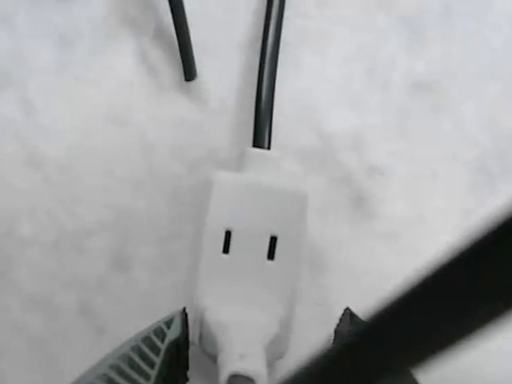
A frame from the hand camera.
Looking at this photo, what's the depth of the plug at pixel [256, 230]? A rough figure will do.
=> about 11 cm
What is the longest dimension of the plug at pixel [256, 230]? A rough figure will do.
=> about 6 cm
